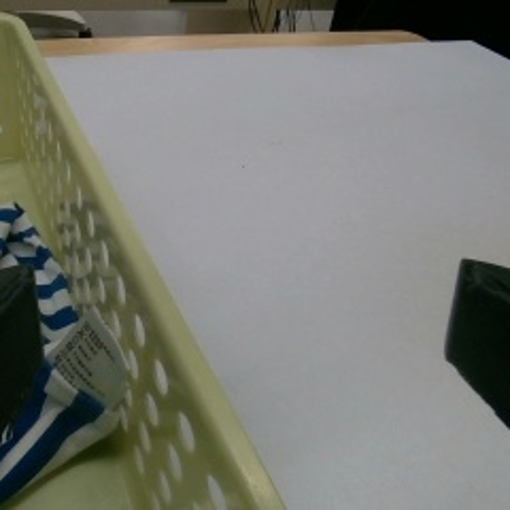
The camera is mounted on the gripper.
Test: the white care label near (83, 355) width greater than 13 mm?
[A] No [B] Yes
[B]
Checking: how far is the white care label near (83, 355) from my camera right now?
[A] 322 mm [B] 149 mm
[B]
